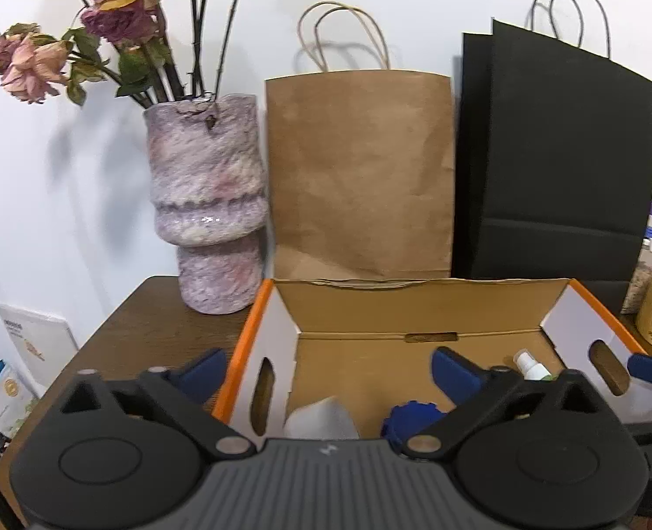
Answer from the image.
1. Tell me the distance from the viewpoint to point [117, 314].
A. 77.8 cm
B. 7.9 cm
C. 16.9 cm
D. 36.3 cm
D
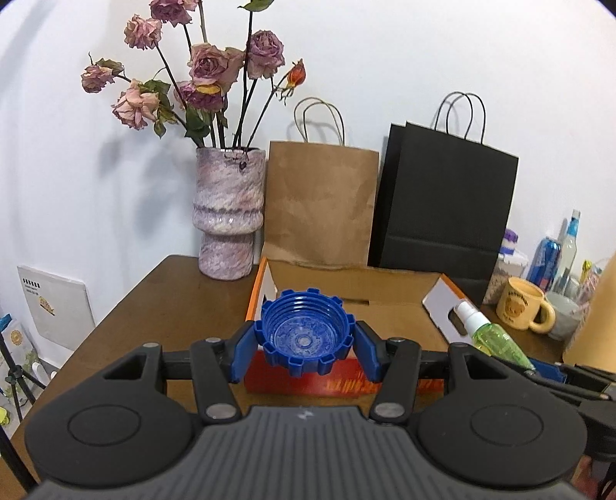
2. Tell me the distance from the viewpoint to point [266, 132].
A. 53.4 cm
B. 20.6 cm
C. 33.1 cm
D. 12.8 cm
A
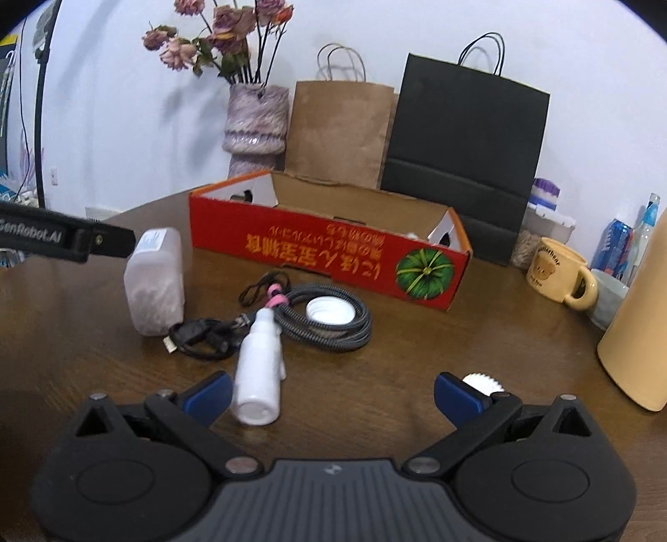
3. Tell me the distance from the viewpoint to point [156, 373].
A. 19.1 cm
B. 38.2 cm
A
